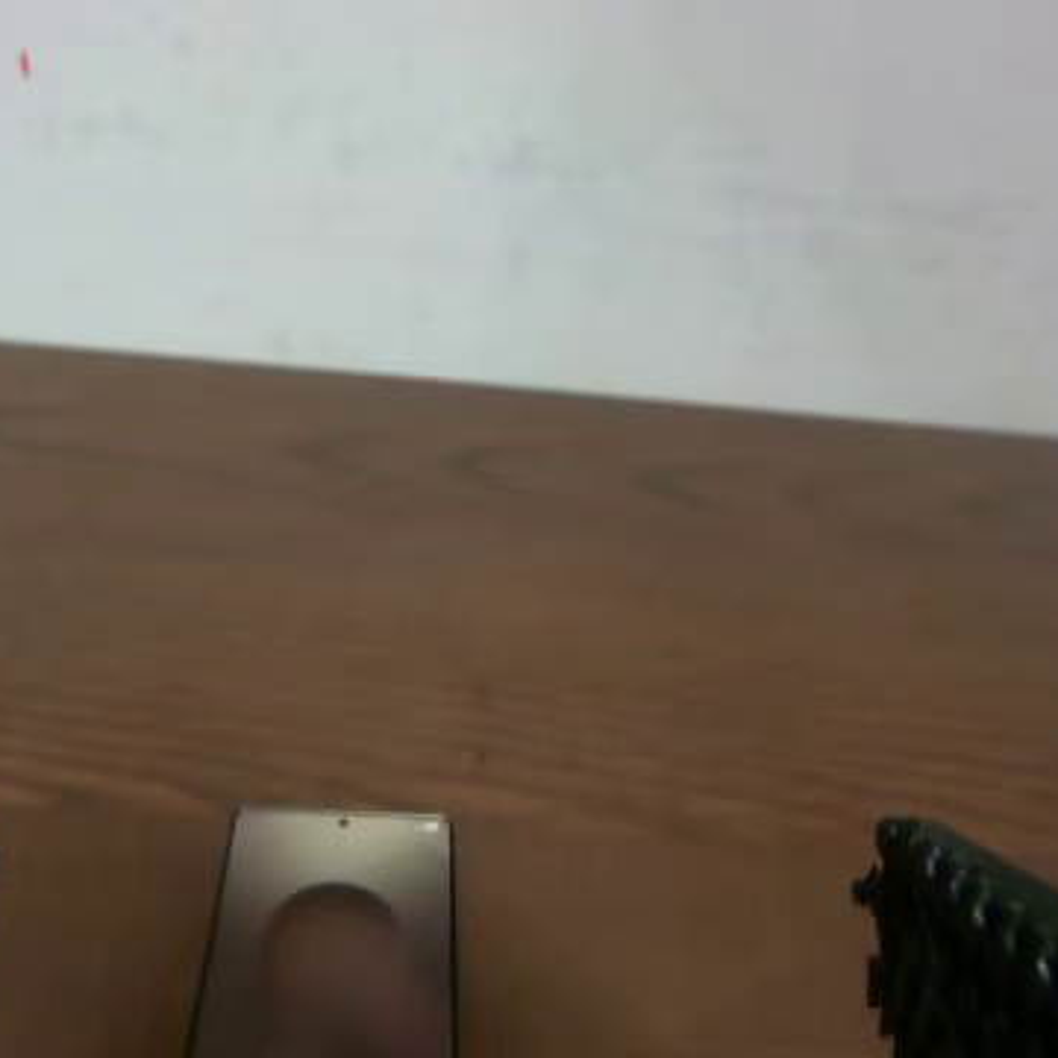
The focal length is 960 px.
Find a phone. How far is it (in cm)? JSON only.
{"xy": [330, 959], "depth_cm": 29.1}
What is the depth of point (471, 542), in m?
0.483
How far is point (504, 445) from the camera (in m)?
0.566
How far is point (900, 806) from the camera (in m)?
0.373
